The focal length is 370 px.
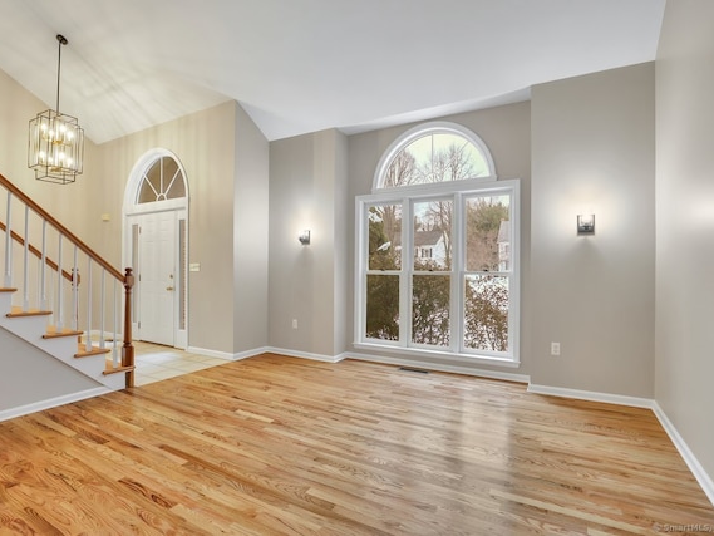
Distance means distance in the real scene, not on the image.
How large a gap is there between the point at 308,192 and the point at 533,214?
9.19ft

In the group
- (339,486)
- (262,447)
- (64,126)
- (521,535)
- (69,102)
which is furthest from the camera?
(69,102)

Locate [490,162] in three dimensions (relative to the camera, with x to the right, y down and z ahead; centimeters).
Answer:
(147, -116, 410)

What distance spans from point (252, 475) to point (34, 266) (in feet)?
17.9

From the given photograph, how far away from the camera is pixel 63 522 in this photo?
5.79ft

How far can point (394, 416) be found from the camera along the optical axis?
9.94 ft

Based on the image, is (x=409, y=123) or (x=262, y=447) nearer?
(x=262, y=447)

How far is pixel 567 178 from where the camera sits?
3.43m

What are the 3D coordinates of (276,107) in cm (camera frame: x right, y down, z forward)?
(-100, -201, 472)

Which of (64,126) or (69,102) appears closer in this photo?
(64,126)

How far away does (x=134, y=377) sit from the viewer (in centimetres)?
404

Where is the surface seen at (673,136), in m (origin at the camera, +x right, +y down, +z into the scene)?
(2.31, -0.96, 2.69)

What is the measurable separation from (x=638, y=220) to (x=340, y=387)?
3095 millimetres

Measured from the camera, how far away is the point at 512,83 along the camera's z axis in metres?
3.62

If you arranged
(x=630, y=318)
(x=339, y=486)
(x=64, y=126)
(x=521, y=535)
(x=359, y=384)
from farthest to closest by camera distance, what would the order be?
1. (x=64, y=126)
2. (x=359, y=384)
3. (x=630, y=318)
4. (x=339, y=486)
5. (x=521, y=535)

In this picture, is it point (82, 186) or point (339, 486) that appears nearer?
point (339, 486)

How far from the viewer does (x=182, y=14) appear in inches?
143

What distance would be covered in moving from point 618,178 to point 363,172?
281 centimetres

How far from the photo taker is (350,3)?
3.16 m

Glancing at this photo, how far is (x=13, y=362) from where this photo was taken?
117 inches

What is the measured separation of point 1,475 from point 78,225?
5145 millimetres

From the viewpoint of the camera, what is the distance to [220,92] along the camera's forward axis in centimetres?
469

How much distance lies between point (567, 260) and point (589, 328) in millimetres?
639
